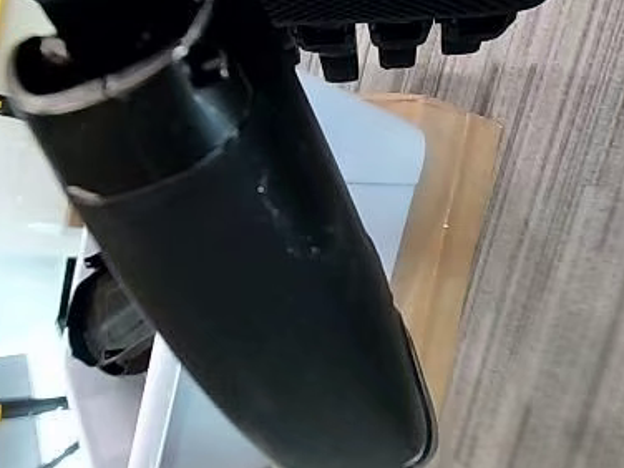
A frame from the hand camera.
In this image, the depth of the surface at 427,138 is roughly 67.3 cm.
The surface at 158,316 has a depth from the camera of 8.2 cm.
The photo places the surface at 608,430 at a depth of 61.9 cm.
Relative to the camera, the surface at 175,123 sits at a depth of 6.5 cm.
